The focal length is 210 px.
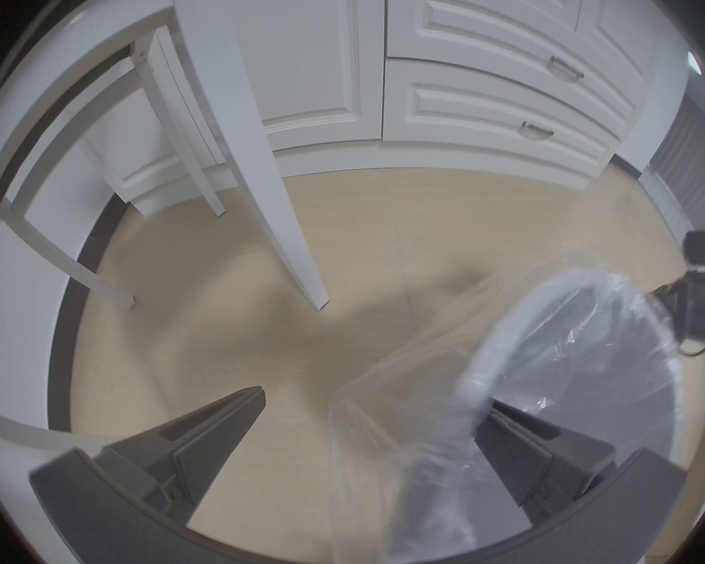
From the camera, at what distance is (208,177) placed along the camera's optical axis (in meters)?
0.457

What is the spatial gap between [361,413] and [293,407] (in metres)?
0.098

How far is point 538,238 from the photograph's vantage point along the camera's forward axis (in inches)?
14.87

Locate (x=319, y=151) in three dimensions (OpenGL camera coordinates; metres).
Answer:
(-0.079, 0.311, -0.447)

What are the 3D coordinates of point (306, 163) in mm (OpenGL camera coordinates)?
(-114, 297, -473)

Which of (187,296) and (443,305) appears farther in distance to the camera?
(187,296)

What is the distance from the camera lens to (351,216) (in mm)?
423

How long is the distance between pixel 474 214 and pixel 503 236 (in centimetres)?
8.1

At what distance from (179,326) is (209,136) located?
16.37 inches

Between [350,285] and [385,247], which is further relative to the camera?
[385,247]

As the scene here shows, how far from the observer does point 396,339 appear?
0.302m

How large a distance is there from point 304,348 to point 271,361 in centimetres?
5.7

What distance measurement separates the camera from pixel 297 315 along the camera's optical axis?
1.073 feet

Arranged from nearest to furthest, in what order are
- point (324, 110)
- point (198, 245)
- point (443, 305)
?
point (443, 305)
point (324, 110)
point (198, 245)

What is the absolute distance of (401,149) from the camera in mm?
447

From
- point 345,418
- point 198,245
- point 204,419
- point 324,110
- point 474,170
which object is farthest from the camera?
point 474,170

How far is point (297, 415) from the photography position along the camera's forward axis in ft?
0.841

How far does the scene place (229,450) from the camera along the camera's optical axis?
59mm

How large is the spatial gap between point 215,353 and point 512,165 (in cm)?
84.6

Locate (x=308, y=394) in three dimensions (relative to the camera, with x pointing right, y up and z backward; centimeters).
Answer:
(-6.5, -16.2, -27.0)

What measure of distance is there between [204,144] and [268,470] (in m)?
0.652

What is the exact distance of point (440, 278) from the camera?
34.6 cm

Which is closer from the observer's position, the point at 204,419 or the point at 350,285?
the point at 204,419
